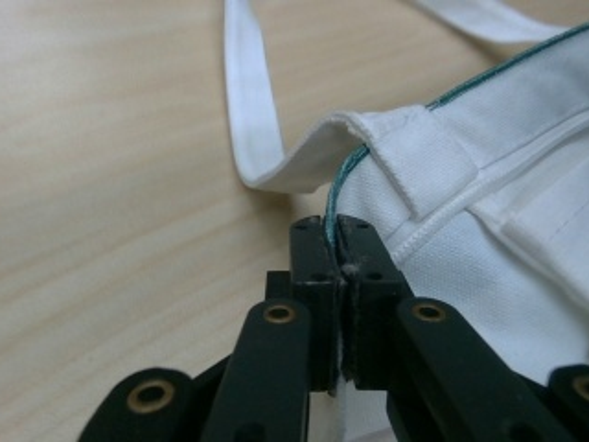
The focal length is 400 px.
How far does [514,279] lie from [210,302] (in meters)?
0.101

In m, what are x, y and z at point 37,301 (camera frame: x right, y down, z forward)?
(-0.088, 0.027, 0.136)

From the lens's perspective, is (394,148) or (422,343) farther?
(394,148)

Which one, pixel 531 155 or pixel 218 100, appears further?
pixel 218 100

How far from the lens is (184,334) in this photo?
5.46 inches

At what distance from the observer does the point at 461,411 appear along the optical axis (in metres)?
0.049

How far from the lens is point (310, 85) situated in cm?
21.8

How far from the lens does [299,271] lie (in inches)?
3.24

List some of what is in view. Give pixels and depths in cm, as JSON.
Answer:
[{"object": "handle", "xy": [251, 111], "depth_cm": 19.8}]

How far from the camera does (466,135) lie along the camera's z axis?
12.2 centimetres

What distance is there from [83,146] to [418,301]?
0.156 m

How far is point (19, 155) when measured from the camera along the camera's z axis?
6.43 inches

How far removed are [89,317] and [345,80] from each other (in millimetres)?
175

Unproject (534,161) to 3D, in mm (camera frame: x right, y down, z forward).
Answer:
(76, -19, 125)

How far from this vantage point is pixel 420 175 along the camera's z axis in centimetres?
10.9

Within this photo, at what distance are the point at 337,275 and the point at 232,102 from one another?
0.138m

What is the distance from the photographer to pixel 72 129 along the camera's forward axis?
17.4cm

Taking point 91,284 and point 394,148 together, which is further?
point 91,284
